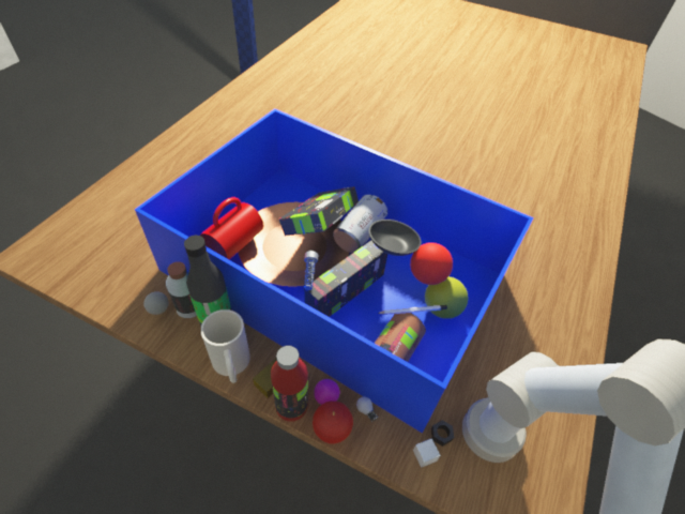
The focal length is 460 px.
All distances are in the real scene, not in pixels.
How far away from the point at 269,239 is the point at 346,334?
1.289ft

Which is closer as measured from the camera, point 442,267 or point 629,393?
point 629,393

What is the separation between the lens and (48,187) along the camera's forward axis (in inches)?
94.76

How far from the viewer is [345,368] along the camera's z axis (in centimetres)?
75.6

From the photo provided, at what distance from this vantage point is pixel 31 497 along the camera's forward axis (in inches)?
58.31

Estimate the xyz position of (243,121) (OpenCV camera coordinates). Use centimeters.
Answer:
(-27.8, -38.0, 129.2)

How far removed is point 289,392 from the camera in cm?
66.8

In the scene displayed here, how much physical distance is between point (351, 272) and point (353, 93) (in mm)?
778

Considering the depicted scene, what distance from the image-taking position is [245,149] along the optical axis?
1.00m

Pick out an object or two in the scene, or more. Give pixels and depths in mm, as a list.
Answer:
- ball (155,303): 843 mm
- bolt (310,261): 834 mm
- bottle (180,289): 806 mm

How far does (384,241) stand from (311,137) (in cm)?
32.0

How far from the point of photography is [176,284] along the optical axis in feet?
2.63

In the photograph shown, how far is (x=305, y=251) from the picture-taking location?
3.229 feet

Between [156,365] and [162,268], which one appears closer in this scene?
[162,268]

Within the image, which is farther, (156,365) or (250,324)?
(156,365)

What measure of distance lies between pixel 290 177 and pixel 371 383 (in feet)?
1.96

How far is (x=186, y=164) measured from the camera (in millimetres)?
1159

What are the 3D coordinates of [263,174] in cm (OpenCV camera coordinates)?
(-18.9, -20.0, 110.7)
